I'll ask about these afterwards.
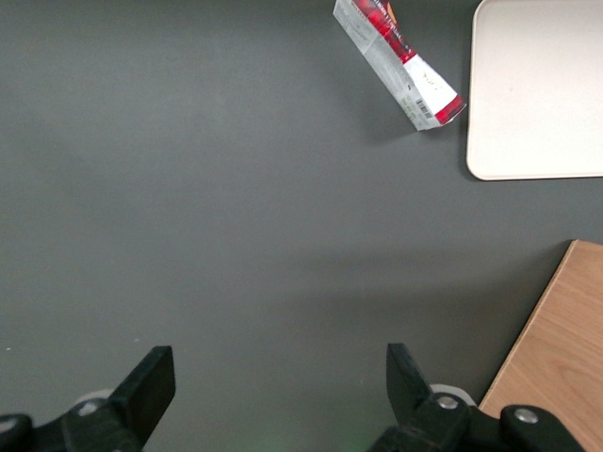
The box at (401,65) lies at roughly 445 mm from the camera.
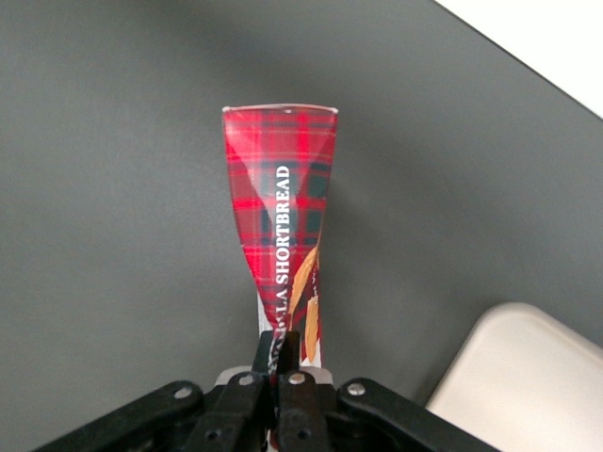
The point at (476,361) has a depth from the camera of 282 mm.
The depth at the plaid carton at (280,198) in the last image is 132 mm.
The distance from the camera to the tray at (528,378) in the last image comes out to 284 mm.
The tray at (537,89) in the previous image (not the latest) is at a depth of 554 mm.
